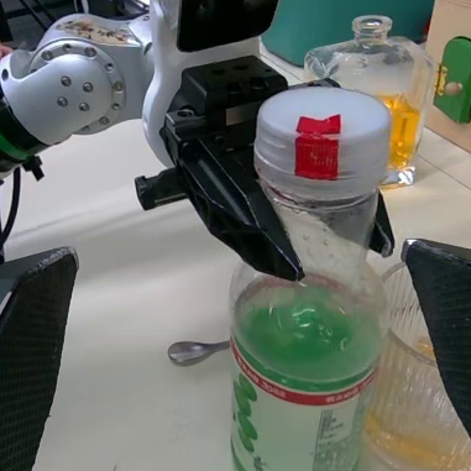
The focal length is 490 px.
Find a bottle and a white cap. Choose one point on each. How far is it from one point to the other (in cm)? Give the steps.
Bottle: pixel (307, 336), depth ≈ 16.4 cm
White cap: pixel (323, 139), depth ≈ 12.3 cm
Offset in the image plane ≈ 6.0 cm
Depth offset = 16.4 − 12.3 = 4.1 cm
Straight-line distance = √(offset in the image plane² + depth offset²) = √(6.0² + 4.1²) = 7.3 cm
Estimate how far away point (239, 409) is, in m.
0.203
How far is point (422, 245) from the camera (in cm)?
9.7
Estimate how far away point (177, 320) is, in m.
0.329
